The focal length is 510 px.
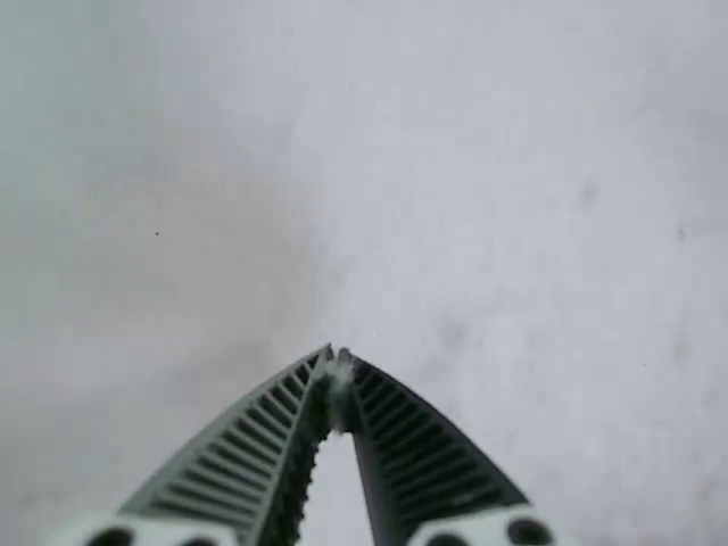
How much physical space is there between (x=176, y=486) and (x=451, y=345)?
86 mm

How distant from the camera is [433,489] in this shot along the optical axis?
0.086 meters

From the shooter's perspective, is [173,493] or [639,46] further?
[639,46]

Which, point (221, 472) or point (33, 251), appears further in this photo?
point (33, 251)

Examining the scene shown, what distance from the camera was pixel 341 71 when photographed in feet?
0.472

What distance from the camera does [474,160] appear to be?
0.479ft

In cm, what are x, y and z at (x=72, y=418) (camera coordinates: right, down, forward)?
(-8.0, 4.0, 14.2)

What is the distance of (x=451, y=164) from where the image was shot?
14.6 centimetres

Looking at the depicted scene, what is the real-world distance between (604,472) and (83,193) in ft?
0.547

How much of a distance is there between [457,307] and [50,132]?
0.122 m

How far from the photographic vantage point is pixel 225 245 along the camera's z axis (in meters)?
0.143

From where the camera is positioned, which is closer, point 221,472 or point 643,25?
point 221,472

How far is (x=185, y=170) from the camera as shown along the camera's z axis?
0.466 ft

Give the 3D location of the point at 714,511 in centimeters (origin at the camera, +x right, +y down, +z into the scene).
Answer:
(10.4, 7.0, 15.1)

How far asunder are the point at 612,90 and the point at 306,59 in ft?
0.287

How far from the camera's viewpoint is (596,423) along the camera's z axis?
0.149 m

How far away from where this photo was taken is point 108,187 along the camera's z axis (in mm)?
141

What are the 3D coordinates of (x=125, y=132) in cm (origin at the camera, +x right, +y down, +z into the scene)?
(-6.5, -3.9, 14.1)

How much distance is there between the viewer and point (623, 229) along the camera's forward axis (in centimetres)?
14.9

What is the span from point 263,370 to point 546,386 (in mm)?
81

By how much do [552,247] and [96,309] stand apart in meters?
0.129
